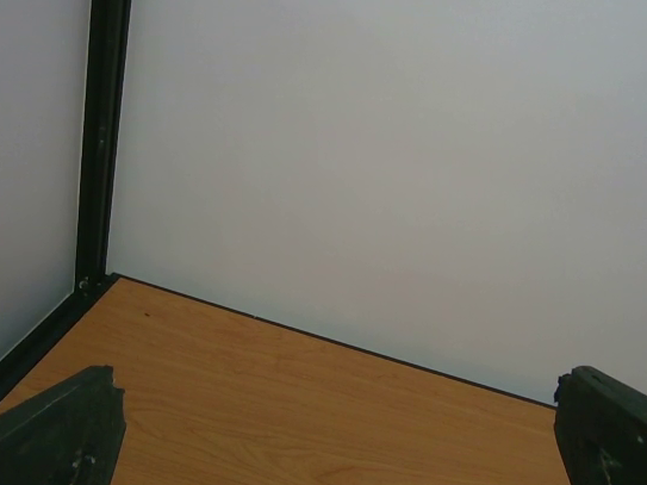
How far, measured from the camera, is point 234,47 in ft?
1.701

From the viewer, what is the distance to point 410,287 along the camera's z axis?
24.95 inches

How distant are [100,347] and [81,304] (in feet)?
0.385

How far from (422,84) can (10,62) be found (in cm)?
40.2

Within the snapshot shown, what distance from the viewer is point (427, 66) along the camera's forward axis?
0.506m

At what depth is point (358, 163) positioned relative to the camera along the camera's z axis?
56.4 centimetres

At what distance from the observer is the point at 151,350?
0.547 m

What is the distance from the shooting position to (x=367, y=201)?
1.918 feet

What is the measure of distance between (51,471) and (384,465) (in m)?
0.489

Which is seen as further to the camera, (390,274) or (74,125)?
(390,274)

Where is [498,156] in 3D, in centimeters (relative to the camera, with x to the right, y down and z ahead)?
(20.7, -10.1, 54.2)

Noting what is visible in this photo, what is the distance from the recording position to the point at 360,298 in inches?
25.53

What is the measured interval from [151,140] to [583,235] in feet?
1.812

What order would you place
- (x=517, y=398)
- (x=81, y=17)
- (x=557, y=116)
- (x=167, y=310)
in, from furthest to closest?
(x=517, y=398) → (x=167, y=310) → (x=557, y=116) → (x=81, y=17)

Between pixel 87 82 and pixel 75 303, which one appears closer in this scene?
pixel 87 82

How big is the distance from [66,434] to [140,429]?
16.97 inches

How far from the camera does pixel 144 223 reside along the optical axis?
0.631m

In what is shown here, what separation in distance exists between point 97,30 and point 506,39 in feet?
1.465

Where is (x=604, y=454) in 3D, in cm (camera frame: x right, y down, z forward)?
(4.8, 3.6, 7.9)

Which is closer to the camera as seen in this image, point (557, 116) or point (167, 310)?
point (557, 116)

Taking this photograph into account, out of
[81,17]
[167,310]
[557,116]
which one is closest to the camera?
[81,17]

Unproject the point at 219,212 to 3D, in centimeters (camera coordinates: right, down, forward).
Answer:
(-13.5, -3.9, 61.2)

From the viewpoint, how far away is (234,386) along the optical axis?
539 millimetres
